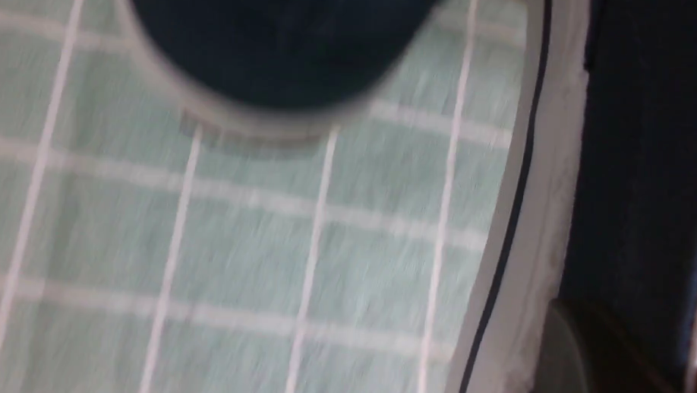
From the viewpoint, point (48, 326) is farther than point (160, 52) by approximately eighty-four millimetres.
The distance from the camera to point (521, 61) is two hundred seventy-five millimetres.
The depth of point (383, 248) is two hundred fifty-two millimetres.
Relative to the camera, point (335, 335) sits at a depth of two hundred forty-three millimetres.
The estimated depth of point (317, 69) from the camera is one hundred twenty millimetres.
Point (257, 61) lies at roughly one hundred nineteen millimetres from the camera.
